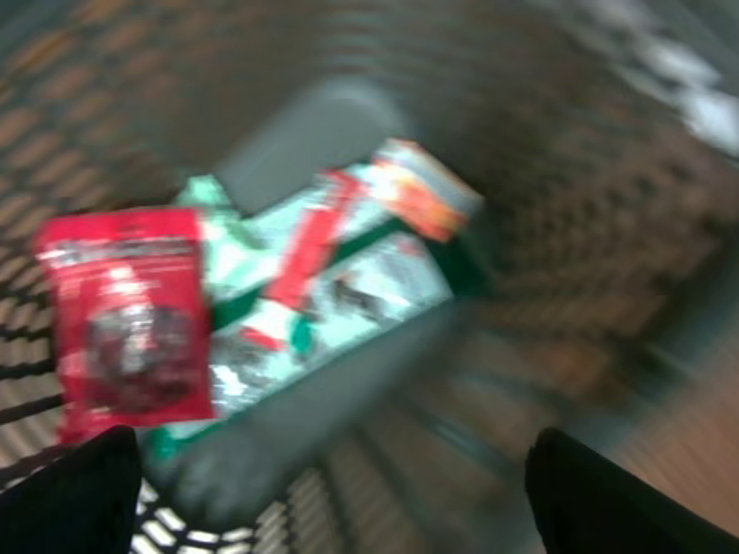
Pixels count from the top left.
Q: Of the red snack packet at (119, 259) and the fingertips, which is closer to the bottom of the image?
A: The fingertips are nearer the bottom of the image than the red snack packet at (119, 259).
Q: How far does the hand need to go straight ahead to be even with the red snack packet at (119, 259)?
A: About 24.6 centimetres, forward only.
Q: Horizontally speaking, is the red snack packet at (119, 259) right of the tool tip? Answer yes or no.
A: no
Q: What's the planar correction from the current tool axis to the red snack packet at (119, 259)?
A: Move 14.6 centimetres to the left and 6.9 centimetres down.
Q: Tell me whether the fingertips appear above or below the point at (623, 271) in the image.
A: The fingertips appear below the point at (623, 271) in the image.
